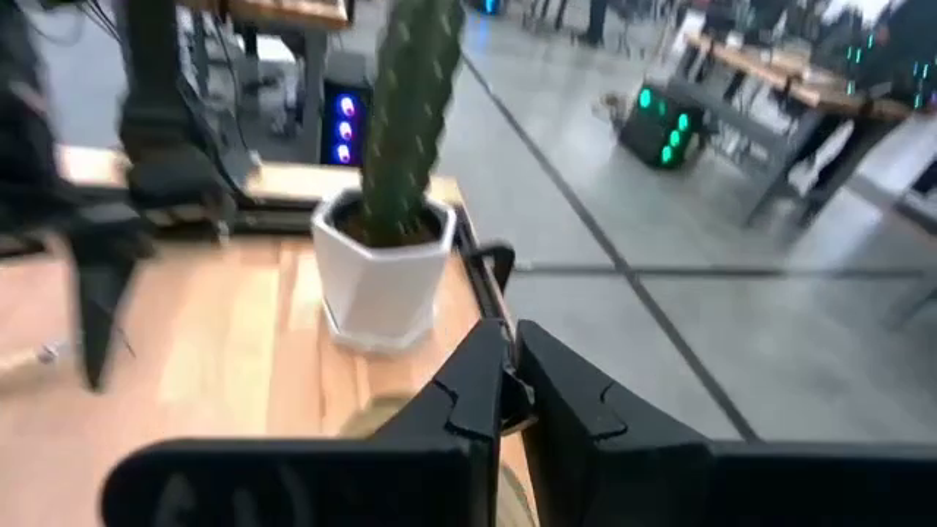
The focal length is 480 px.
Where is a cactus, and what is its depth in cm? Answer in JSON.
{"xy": [420, 51], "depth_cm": 35.5}
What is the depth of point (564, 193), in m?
2.896
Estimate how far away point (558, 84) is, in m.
4.794
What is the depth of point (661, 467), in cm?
4.3
